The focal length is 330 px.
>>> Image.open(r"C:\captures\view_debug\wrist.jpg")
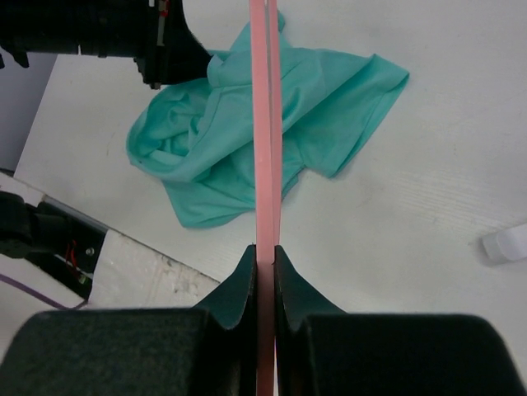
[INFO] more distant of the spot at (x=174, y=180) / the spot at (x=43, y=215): The spot at (x=43, y=215)
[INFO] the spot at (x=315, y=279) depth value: 15.3 inches
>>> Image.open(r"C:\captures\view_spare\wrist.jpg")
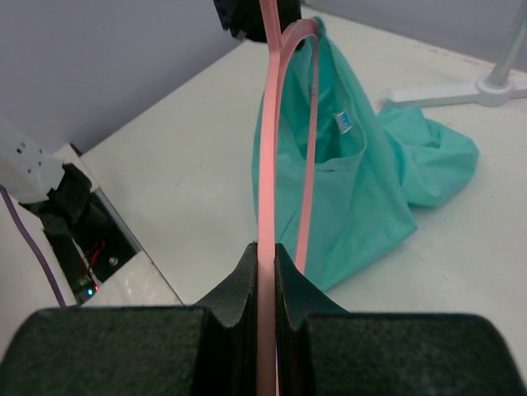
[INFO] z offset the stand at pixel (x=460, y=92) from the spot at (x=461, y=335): 20.8 inches
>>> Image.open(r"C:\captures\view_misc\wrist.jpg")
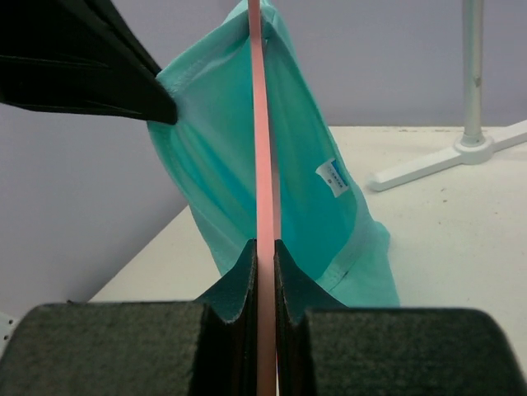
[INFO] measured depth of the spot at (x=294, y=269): 4.3 inches
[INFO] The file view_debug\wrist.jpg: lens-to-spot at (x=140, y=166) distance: 18.3 inches
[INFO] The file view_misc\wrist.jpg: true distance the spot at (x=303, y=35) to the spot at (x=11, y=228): 29.3 inches
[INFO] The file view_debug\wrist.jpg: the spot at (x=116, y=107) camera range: 23.1 inches
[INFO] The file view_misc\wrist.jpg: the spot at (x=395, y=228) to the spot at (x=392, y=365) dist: 20.2 inches
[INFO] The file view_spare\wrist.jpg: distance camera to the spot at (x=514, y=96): 21.6 inches
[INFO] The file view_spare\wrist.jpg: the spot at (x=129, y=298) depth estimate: 19.3 inches
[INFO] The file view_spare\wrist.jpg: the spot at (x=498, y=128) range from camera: 20.7 inches
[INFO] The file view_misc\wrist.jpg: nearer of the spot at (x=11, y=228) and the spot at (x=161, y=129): The spot at (x=161, y=129)
